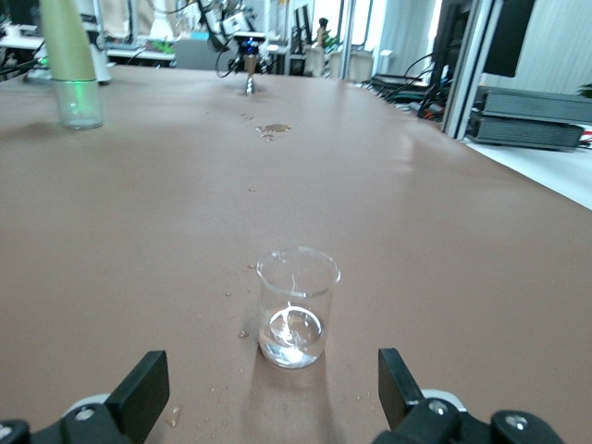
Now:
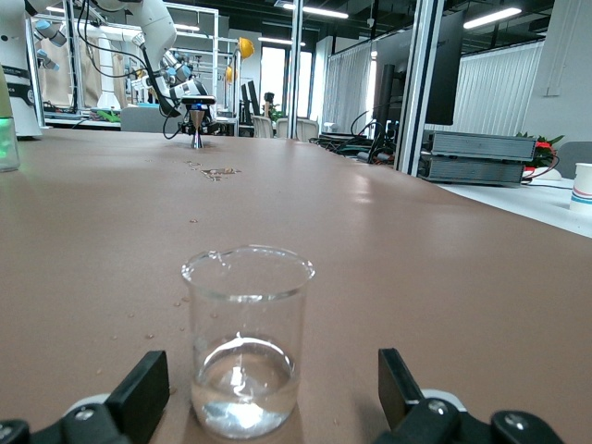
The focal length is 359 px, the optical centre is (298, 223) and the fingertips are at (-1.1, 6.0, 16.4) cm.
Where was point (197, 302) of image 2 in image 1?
[265, 289]
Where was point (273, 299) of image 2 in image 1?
[312, 296]
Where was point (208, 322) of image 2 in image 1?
[271, 299]
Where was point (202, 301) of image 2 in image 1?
[268, 289]
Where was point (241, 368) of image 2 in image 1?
[290, 325]
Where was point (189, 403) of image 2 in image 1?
[257, 343]
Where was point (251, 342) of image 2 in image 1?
[297, 310]
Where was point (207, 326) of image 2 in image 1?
[270, 302]
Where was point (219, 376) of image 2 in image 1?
[276, 329]
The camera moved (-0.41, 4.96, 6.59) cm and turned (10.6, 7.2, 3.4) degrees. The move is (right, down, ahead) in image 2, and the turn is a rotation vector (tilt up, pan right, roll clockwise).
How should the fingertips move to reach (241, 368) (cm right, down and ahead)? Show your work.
In image 1: (290, 325)
Lens distortion: small
Without the rotation = (290, 325) rotated by (-10.6, -7.2, -3.4) degrees = (251, 405)
Shift in y = 405 - 368 = 37 px
Pixels from centre = 405 - 223 = 182 px
Depth = (focal length × move down - pixels from centre × move ahead) / shift = (359 × 4.96 - 182 × 6.59) / 37 = (1780.64 - 1199.38) / 37 = 581.26 / 37 = 15.7 cm
Right of the camera = (x - centre x) × depth / focal length = (241 - 298) × 15.7 / 359 = -2.5 cm
Down from the camera = (y - centre y) × depth / focal length = (368 - 223) × 15.7 / 359 = 6.3 cm
Offset = (right, down, depth) - fingertips = (-2.5, 6.3, 15.7) - (-1.1, 6.0, 16.4) = (-1.4, 0.3, -0.7) cm
Between the fingers? yes
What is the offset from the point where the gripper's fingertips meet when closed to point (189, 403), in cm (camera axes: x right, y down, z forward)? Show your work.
In image 1: (257, 343)
Lens distortion: small, but the parallax is too slight for a reliable depth
Estimated depth ≈ 15.1 cm
Right of the camera = (x - centre x) × depth / focal length = (189 - 298) × 15.1 / 359 = -4.6 cm
Down from the camera = (y - centre y) × depth / focal length = (403 - 223) × 15.1 / 359 = 7.6 cm
Offset = (right, down, depth) - fingertips = (-4.6, 7.6, 15.1) - (-1.1, 6.0, 16.4) = (-3.5, 1.6, -1.3) cm
Between the fingers? maybe
